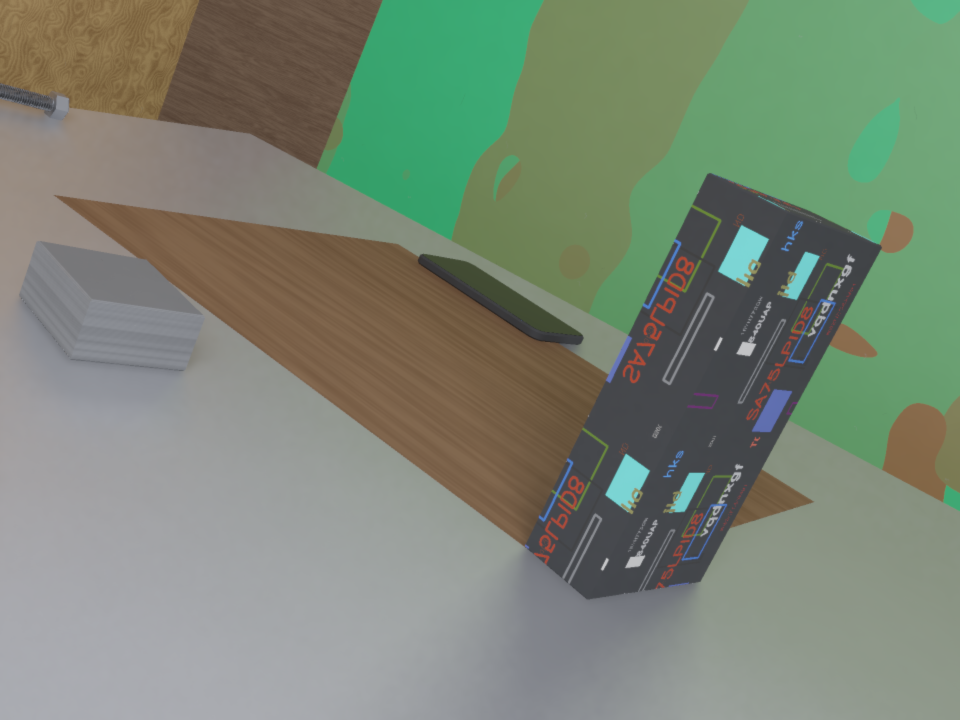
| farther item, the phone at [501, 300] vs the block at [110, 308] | The phone |
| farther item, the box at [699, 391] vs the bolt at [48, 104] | The bolt |
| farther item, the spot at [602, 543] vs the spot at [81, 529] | The spot at [602, 543] |
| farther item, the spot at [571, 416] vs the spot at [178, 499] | The spot at [571, 416] |
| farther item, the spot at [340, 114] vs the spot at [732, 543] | The spot at [340, 114] |
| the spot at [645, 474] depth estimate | 0.487 meters |
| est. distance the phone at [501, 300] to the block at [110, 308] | 0.467 meters |
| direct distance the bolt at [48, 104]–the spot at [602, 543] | 0.623 meters |
